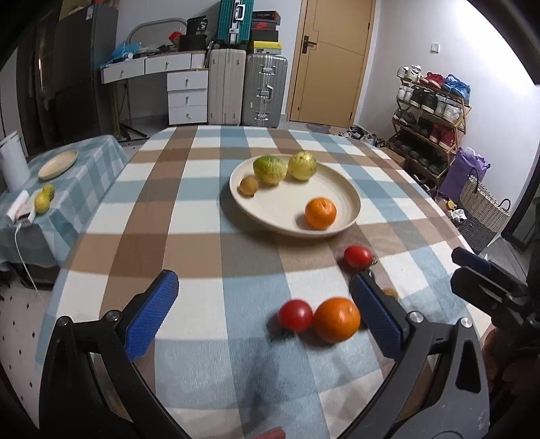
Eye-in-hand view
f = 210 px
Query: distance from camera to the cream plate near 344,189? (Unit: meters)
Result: ~0.332 meters.
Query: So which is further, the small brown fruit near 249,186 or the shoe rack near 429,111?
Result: The shoe rack.
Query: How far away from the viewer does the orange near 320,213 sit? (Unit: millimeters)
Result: ~252 millimeters.
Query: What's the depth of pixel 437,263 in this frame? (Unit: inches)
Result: ~9.3 inches.
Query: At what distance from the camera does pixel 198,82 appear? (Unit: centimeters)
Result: ~140.8 centimeters.
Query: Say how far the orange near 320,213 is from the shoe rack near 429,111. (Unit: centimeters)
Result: ~163.8 centimeters.
